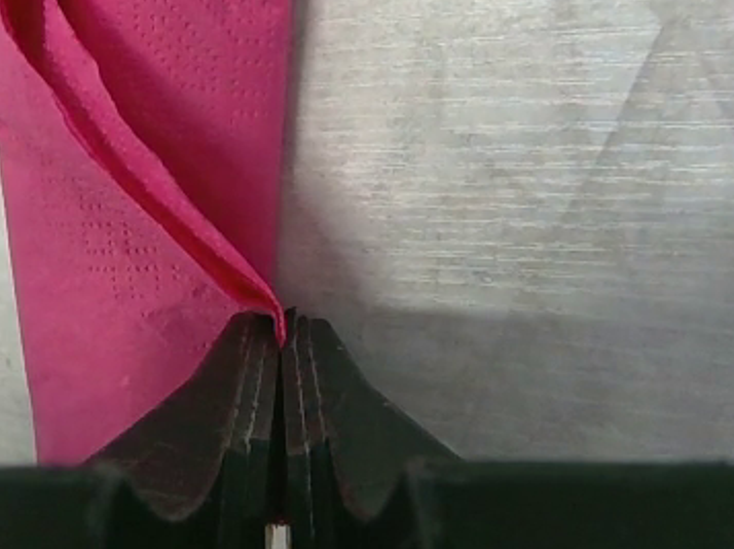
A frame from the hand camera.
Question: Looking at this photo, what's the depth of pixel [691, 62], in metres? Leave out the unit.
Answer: 0.107

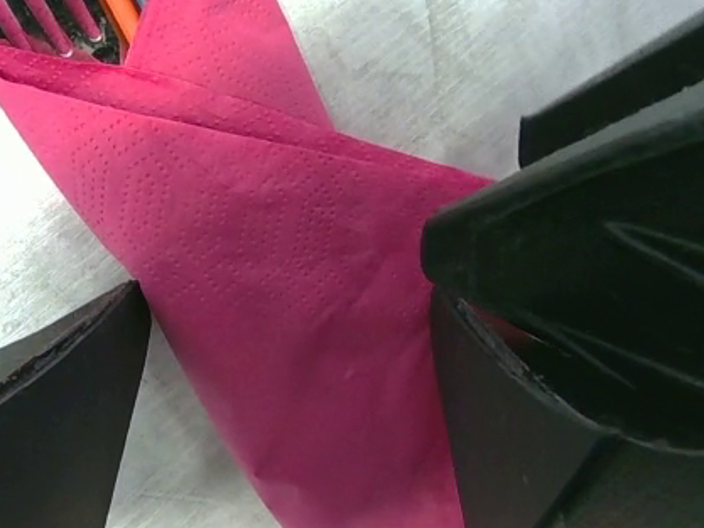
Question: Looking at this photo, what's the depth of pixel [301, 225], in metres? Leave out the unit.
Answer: 0.145

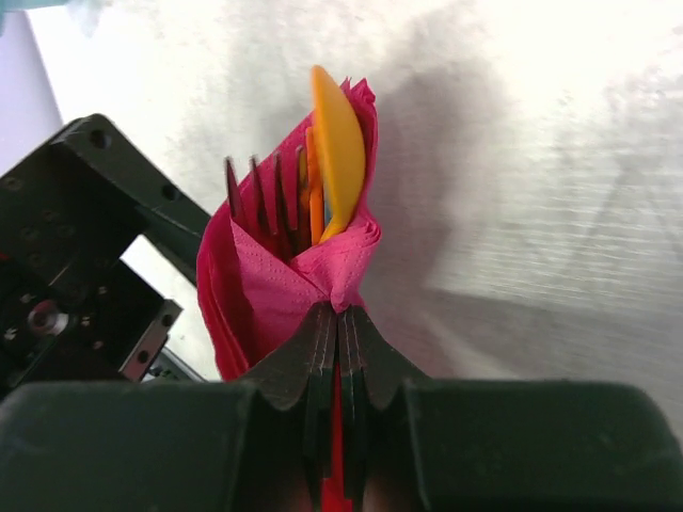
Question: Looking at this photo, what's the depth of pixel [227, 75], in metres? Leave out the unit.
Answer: 0.218

